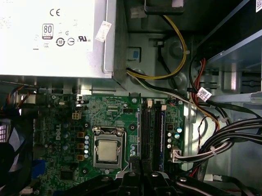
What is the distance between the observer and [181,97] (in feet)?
0.81

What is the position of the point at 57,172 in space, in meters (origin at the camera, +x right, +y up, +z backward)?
(-0.120, -0.120, -0.264)

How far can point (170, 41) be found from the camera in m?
0.27

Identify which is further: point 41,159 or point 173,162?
point 41,159

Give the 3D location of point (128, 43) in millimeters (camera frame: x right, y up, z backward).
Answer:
(-3, 94, -271)

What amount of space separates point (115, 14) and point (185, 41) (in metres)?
0.18

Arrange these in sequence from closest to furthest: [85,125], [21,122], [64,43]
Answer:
[64,43] < [21,122] < [85,125]

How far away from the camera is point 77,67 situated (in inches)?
4.76

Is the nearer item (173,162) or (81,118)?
(173,162)

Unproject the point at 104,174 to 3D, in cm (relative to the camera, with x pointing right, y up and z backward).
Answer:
(-4.1, -12.0, -26.0)

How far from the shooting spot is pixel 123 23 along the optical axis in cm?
17.6

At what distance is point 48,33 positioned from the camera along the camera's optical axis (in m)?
0.12

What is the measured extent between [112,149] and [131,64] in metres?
0.14

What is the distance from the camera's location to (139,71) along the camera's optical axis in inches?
10.62

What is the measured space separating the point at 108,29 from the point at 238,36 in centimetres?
12.5

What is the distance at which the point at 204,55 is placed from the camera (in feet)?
0.69

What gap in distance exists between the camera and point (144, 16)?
0.20 m

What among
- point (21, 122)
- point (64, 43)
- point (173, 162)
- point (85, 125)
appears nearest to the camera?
point (64, 43)

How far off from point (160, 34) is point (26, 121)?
23.6cm

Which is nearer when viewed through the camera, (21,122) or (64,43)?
(64,43)

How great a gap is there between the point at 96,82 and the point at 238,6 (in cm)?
15.4

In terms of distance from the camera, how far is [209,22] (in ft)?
0.69

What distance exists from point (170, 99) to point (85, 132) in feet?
0.48
